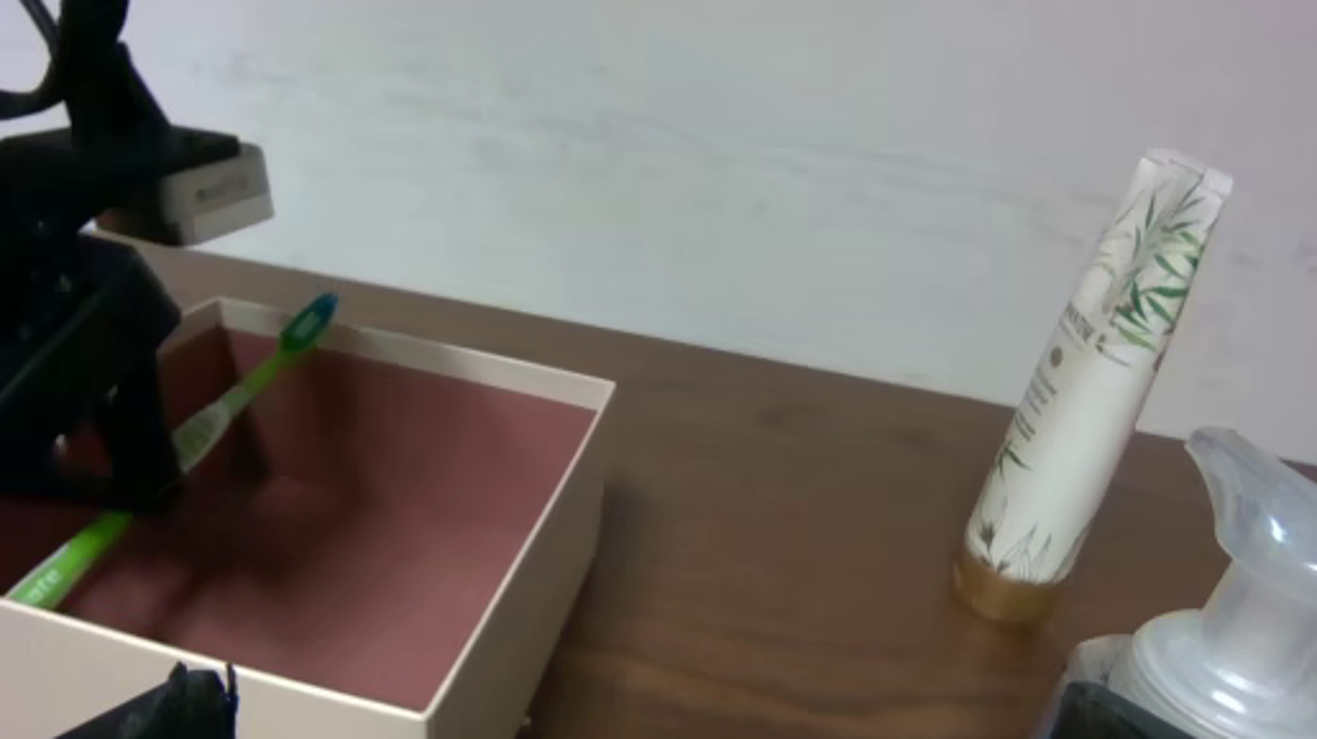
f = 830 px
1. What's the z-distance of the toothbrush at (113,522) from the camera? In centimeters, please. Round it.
About 28 cm.
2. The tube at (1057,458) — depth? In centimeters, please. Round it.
About 34 cm.
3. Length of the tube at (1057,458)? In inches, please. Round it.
About 8 in.
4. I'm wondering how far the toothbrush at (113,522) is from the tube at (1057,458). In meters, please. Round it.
About 0.35 m.
